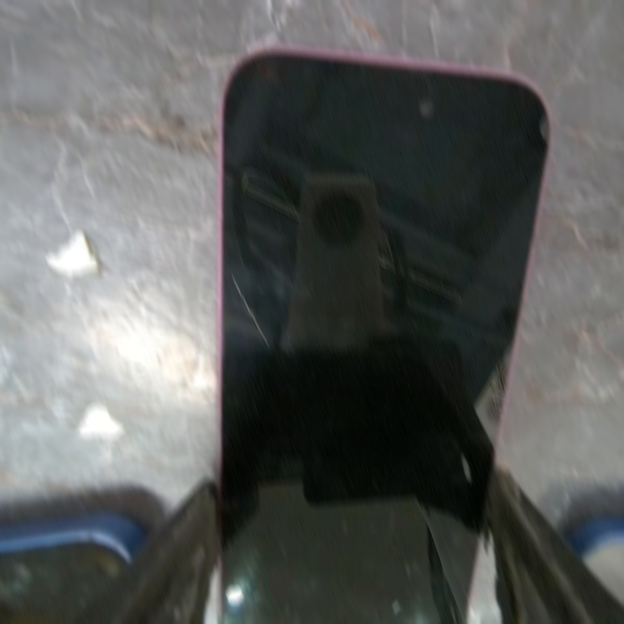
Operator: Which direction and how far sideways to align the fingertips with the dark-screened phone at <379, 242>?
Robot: Right 0.8 cm.
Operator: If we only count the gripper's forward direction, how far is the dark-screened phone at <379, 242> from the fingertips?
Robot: 2.2 cm.
